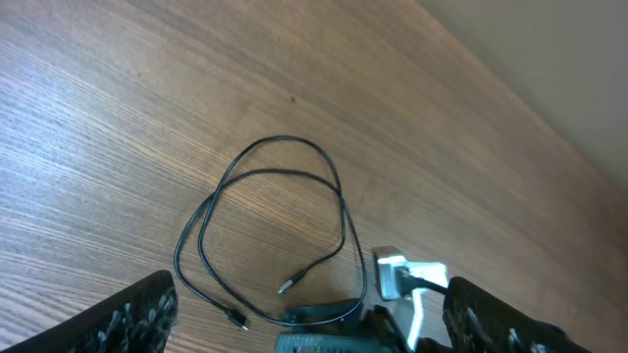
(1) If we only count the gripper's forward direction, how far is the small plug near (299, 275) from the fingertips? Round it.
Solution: Along where the gripper points, the separation between its tips and the small plug near (299, 275) is 7 inches.
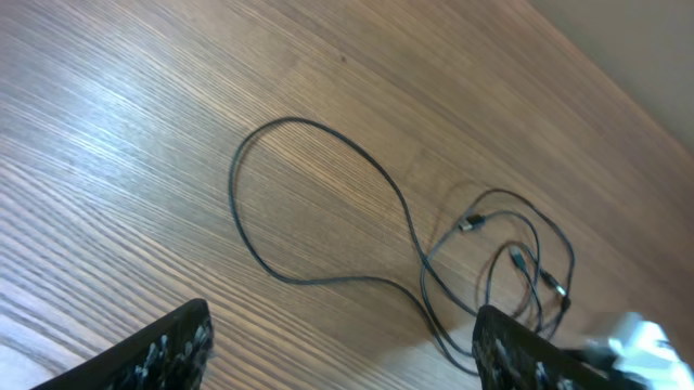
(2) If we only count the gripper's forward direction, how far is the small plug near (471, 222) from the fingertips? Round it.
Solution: Along where the gripper points, the separation between its tips and the small plug near (471, 222) is 11 inches.
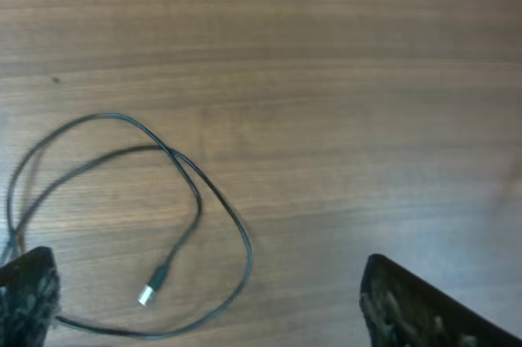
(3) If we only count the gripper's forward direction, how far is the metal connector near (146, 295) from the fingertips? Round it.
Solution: Along where the gripper points, the separation between its tips and the metal connector near (146, 295) is 5 inches.
